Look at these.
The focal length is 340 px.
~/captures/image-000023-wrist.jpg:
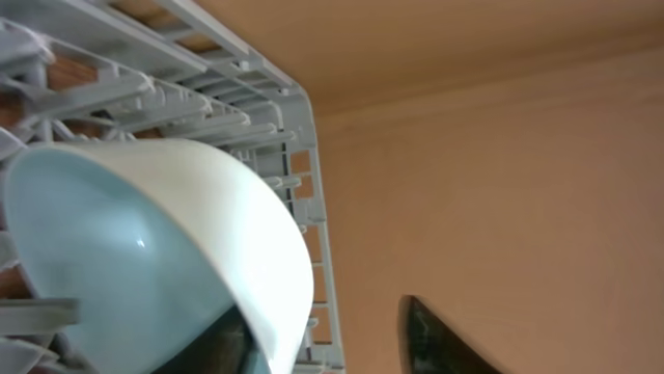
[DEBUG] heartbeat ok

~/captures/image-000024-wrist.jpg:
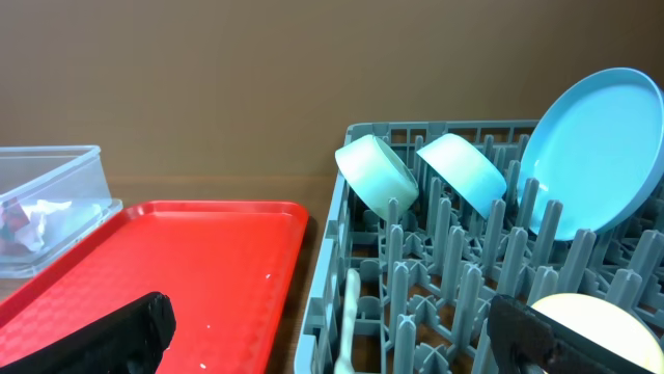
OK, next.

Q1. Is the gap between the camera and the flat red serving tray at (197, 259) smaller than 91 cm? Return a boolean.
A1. true

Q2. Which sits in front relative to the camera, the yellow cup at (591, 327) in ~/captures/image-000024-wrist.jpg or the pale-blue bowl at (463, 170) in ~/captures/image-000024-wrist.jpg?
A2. Should be the yellow cup.

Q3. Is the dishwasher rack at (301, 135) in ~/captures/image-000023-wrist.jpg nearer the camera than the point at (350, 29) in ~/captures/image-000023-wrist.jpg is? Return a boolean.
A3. false

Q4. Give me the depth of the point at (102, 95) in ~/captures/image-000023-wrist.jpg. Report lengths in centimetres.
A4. The point at (102, 95) in ~/captures/image-000023-wrist.jpg sits about 17.9 cm away.

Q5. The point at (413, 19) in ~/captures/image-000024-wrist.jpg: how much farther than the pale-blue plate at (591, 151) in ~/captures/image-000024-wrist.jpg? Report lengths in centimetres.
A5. That's about 14.7 cm.

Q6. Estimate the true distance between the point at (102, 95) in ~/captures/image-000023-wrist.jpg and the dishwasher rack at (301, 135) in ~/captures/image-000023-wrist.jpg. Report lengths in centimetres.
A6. Around 26.7 cm, point to point.

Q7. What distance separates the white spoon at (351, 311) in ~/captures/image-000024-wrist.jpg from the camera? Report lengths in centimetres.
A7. 29.9 cm, roughly.

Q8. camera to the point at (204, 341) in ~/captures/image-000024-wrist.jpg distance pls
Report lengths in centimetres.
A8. The depth is 30.8 cm.

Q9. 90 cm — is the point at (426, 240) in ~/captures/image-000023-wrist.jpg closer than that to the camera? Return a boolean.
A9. true

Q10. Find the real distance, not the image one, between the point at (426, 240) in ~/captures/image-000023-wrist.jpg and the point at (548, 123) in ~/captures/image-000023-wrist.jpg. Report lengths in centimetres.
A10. Estimated: 23.5 cm.

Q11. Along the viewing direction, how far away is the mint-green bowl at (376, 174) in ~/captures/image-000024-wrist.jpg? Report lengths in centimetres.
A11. It's about 37.1 cm away.

